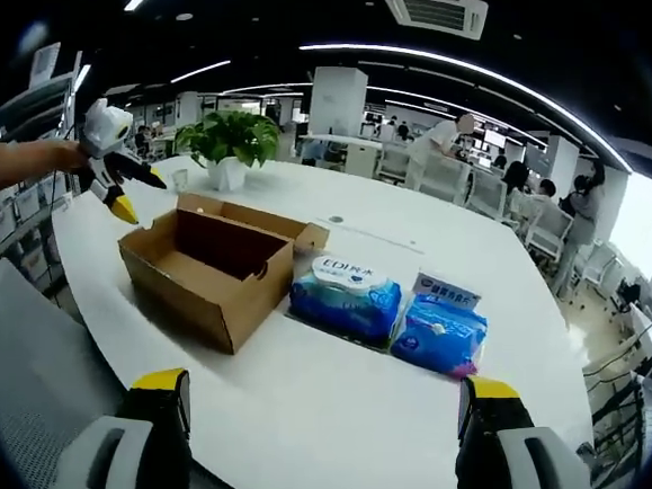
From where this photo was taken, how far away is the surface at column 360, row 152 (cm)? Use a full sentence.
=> From where the picture was taken, the surface at column 360, row 152 is about 319.7 cm away.
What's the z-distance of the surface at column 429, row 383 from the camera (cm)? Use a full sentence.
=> Seen from the camera, the surface at column 429, row 383 lies at a depth of 24.7 cm.
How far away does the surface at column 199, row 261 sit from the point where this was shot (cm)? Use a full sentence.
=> The surface at column 199, row 261 appears at a camera distance of 41.8 cm.
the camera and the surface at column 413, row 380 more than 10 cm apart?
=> Yes.
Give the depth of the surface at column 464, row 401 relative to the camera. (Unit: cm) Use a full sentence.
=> The z-distance from the camera to the surface at column 464, row 401 is 7.6 cm.
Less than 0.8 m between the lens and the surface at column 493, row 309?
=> Yes.
